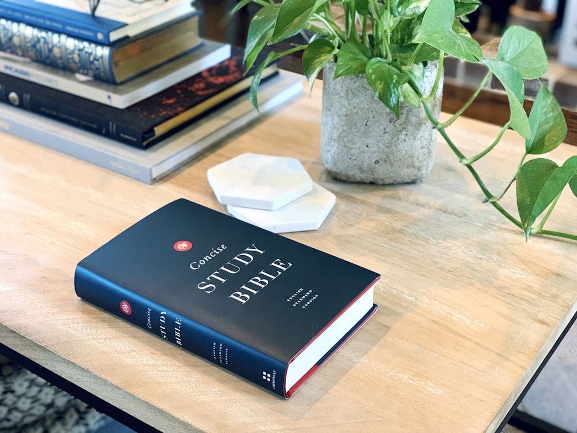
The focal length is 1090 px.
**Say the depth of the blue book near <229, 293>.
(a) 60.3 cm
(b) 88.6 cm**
b

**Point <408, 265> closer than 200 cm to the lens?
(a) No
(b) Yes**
b

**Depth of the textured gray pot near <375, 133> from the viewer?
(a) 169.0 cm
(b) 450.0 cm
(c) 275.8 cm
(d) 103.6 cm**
d

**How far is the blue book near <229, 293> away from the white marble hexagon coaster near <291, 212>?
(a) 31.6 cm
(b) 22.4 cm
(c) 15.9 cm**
c

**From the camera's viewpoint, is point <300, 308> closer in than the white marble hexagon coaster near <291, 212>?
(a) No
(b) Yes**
b

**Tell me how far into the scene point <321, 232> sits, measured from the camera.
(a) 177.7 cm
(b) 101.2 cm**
b

